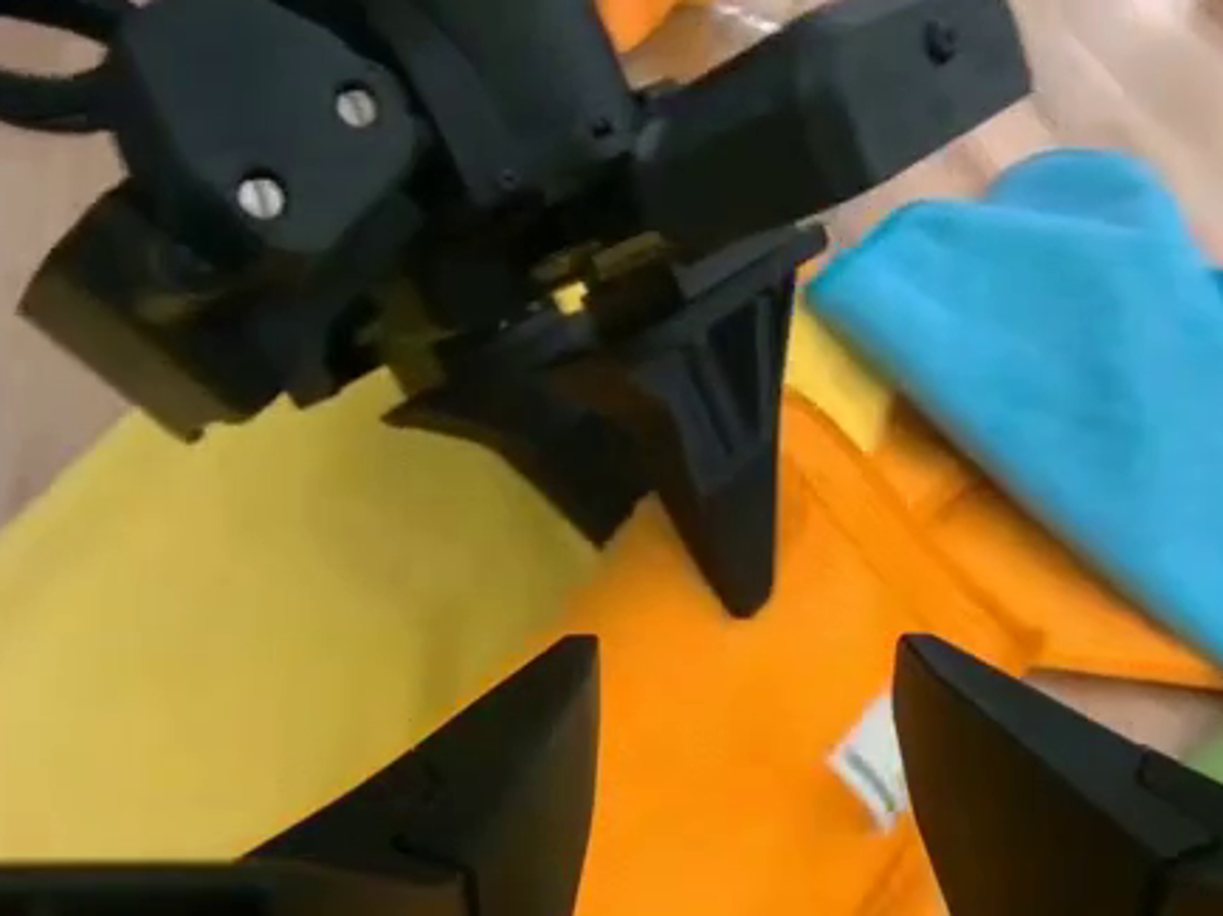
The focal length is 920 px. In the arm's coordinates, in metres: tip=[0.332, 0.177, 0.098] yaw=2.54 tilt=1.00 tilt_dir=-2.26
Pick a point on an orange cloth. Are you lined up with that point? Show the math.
Orange cloth: at (759, 903)
Spot straight below the gripper: (666, 896)
Error right in the picture ~ 0.021 m
Error up in the picture ~ 0.000 m
Picture right, in the arm's axes = (cos(yaw), sin(yaw)) = (cos(2.54), sin(2.54)) = (-0.824, 0.566)
Picture up, in the arm's axes = (-sin(yaw), cos(yaw)) = (-0.566, -0.824)
Move = error right * picture right + error up * picture up = 0.021 * (-0.824, 0.566) + 0.000 * (-0.566, -0.824) = (-0.017, 0.012) m
Goal = tip + move = (0.332, 0.177) + (-0.017, 0.012) = (0.315, 0.189) m
Distance to move = sqrt((-0.017)**2 + 0.012**2) = 0.021 m
Lined up (within 0.02 m)? 0.021 >= 0.02, so no
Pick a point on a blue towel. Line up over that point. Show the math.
Blue towel: at (1218, 452)
Spot straight below the gripper: (666, 896)
Error right in the picture ~ 0.170 m
Error up in the picture ~ 0.135 m
Picture right, in the arm's axes = (cos(yaw), sin(yaw)) = (cos(2.54), sin(2.54)) = (-0.824, 0.566)
Picture up, in the arm's axes = (-sin(yaw), cos(yaw)) = (-0.566, -0.824)
Move = error right * picture right + error up * picture up = 0.170 * (-0.824, 0.566) + 0.135 * (-0.566, -0.824) = (-0.216, -0.015) m
Goal = tip + move = (0.332, 0.177) + (-0.216, -0.015) = (0.116, 0.162) m
Distance to move = sqrt((-0.216)**2 + (-0.015)**2) = 0.217 m
Lined up to begin with (within 0.02 m)? 0.217 >= 0.02, so no
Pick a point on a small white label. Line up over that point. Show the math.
Small white label: at (866, 759)
Spot straight below the gripper: (666, 896)
Error right in the picture ~ 0.045 m
Error up in the picture ~ 0.031 m
Picture right, in the arm's axes = (cos(yaw), sin(yaw)) = (cos(2.54), sin(2.54)) = (-0.824, 0.566)
Picture up, in the arm's axes = (-sin(yaw), cos(yaw)) = (-0.566, -0.824)
Move = error right * picture right + error up * picture up = 0.045 * (-0.824, 0.566) + 0.031 * (-0.566, -0.824) = (-0.055, 0.000) m
Goal = tip + move = (0.332, 0.177) + (-0.055, 0.000) = (0.277, 0.177) m
Distance to move = sqrt((-0.055)**2 + 0.000**2) = 0.055 m
Lined up to begin with (within 0.02 m)? 0.055 >= 0.02, so no
